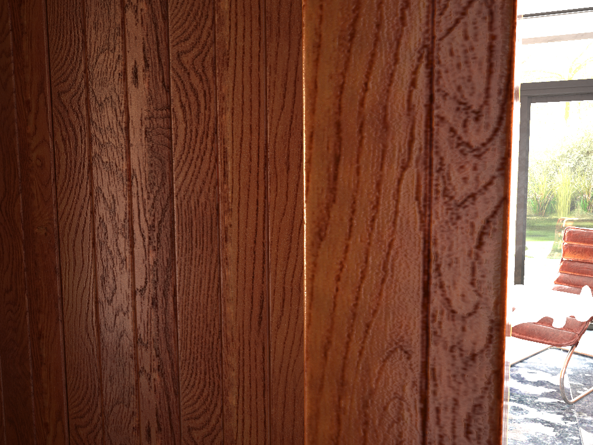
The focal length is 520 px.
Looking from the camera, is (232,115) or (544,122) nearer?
(232,115)

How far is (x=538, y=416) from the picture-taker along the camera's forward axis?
111 inches

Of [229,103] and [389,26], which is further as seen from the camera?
[229,103]

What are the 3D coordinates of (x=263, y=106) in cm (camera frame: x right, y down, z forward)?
(-7, -24, 107)

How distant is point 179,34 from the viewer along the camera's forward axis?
1.13 metres

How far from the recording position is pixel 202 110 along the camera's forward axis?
1129 millimetres

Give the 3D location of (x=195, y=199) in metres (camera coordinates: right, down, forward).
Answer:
(-0.22, -0.05, 1.16)

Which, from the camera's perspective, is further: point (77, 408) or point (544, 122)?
point (544, 122)

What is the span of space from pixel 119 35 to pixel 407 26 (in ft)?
3.27

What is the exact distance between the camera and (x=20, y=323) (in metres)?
1.41

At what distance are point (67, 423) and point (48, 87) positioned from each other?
866mm

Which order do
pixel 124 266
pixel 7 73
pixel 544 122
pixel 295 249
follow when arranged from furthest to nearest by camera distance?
pixel 544 122 → pixel 7 73 → pixel 124 266 → pixel 295 249

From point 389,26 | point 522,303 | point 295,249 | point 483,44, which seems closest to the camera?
point 483,44

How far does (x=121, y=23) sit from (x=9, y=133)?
442 mm

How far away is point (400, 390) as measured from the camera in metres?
0.40

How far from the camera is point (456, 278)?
374mm

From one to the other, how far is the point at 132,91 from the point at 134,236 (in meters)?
0.33

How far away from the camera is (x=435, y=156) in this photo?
371 millimetres

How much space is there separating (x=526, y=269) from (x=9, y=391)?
412 cm

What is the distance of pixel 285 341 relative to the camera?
43.4 inches

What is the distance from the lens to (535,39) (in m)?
4.28

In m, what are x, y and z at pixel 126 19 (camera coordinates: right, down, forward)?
(-0.38, -0.46, 1.18)

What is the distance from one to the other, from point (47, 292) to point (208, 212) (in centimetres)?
54
